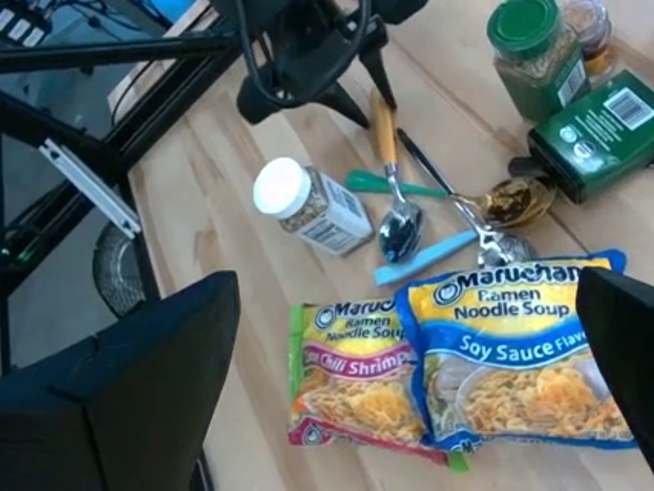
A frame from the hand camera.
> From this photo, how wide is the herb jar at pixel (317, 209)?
approximately 5.2 cm
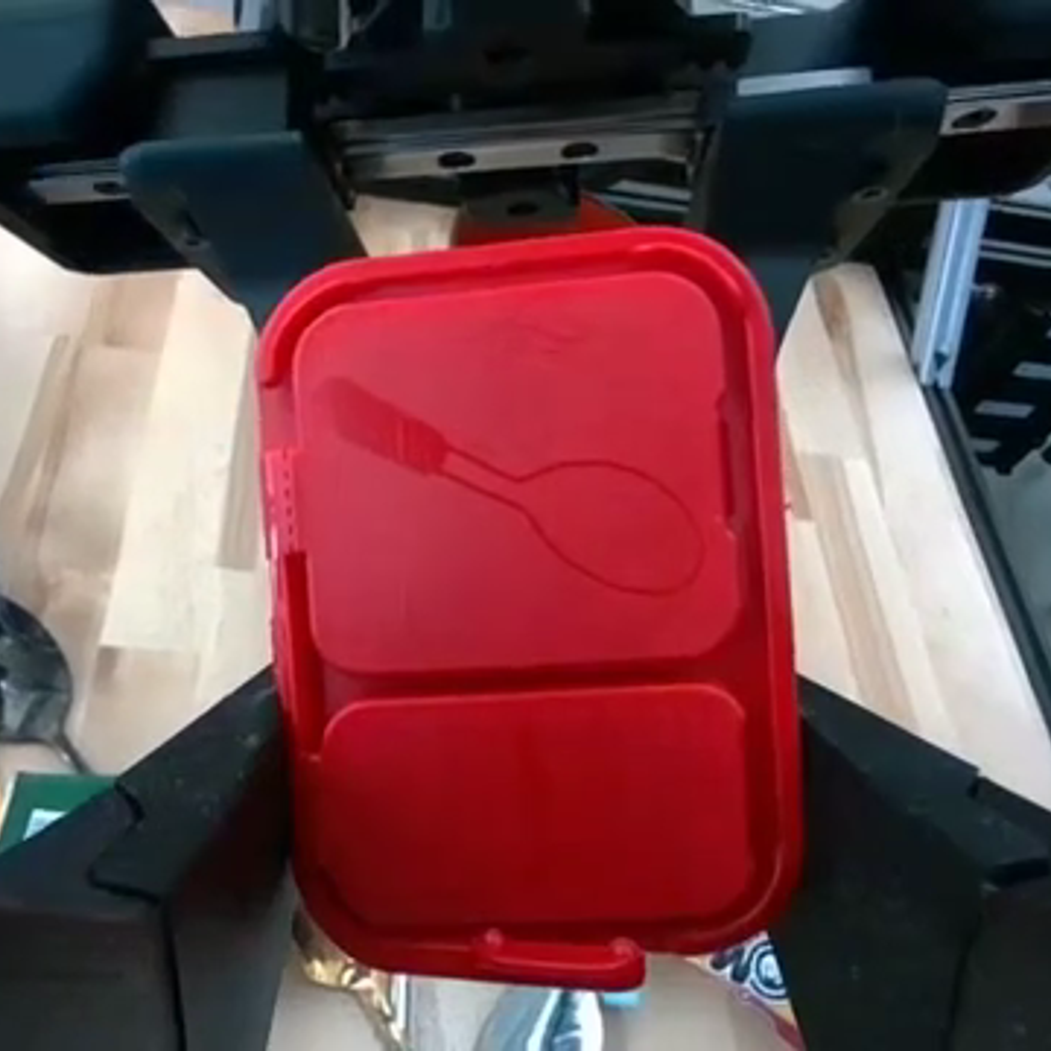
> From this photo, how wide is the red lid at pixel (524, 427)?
approximately 4.6 cm
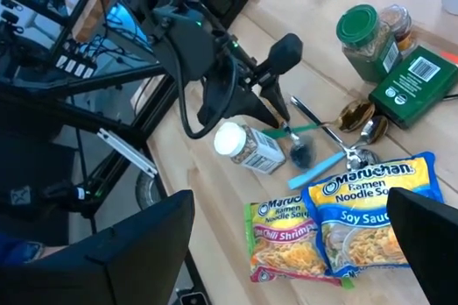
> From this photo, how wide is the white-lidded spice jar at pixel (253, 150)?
approximately 5.2 cm
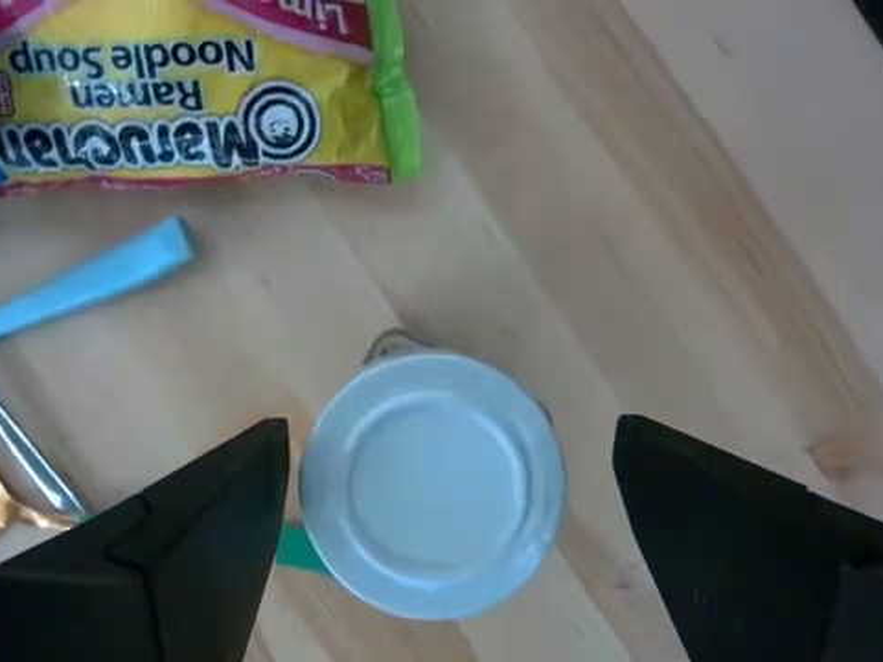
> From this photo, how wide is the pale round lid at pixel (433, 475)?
approximately 4.3 cm
